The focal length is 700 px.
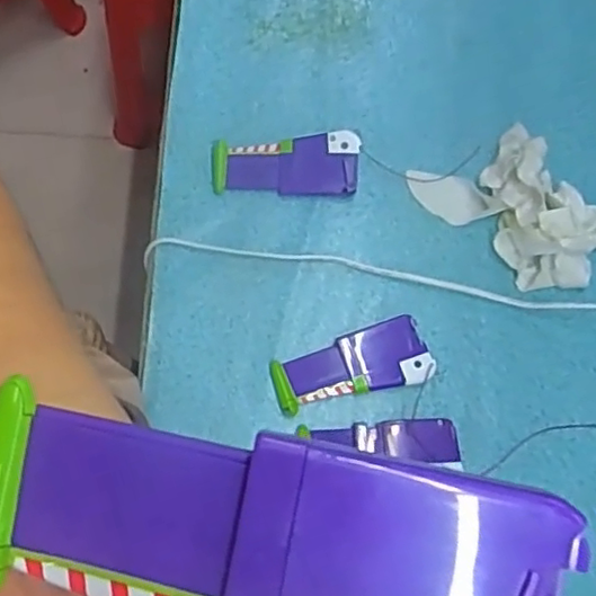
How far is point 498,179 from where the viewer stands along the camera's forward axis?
56.6 cm

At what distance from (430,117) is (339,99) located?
7.9cm

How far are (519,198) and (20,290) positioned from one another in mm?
432

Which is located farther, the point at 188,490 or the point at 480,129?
the point at 480,129

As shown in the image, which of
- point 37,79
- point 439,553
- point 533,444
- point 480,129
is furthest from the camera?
point 37,79

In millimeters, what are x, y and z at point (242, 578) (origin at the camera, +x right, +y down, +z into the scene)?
(-10, 52, 130)

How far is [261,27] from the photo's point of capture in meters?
0.618

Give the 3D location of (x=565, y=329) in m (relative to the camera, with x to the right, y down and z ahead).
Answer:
(0.208, 0.025, 0.561)

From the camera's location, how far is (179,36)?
2.013ft

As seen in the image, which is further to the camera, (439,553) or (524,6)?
(524,6)

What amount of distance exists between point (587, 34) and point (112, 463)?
619 mm

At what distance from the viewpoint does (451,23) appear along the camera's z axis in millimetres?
629

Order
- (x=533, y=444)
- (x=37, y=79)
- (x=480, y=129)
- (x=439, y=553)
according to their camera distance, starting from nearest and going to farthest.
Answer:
(x=439, y=553)
(x=533, y=444)
(x=480, y=129)
(x=37, y=79)

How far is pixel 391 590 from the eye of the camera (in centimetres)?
13.0

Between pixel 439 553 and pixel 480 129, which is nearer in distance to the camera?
pixel 439 553

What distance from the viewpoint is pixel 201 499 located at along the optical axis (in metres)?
0.136

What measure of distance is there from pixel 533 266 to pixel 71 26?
4.015 ft

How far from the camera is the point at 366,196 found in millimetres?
585

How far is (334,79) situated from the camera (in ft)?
1.995

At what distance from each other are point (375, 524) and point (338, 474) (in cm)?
1.1

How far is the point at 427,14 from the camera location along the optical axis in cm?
63.0

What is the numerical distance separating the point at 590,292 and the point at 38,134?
1.128 m

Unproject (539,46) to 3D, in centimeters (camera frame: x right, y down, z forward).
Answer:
(20.8, -21.7, 62.2)
